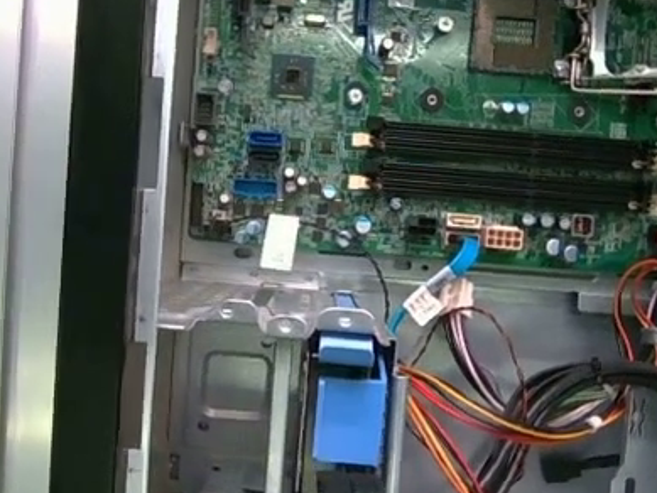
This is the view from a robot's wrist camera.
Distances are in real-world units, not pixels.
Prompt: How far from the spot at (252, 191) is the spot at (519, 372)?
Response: approx. 169 mm

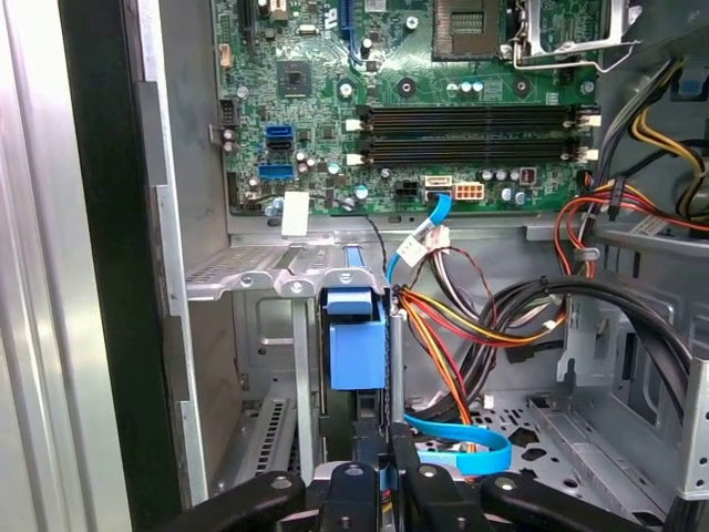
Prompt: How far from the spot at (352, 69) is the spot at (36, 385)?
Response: approx. 327 mm

